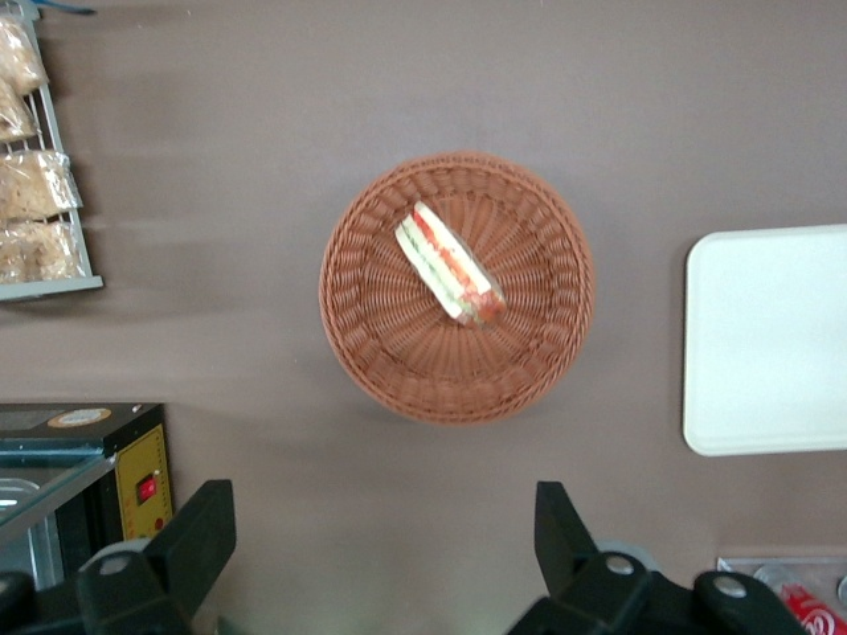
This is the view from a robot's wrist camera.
Return the name of the smaller real object: the sandwich or the round reddish-brown basket at (359, 304).
the sandwich

What horizontal direction, left or right, takes the sandwich to the cream tray at (768, 338) in this picture?
right

Which horizontal direction does the cream tray at (768, 338) take toward the round reddish-brown basket at (359, 304) in this image, right or left?
left

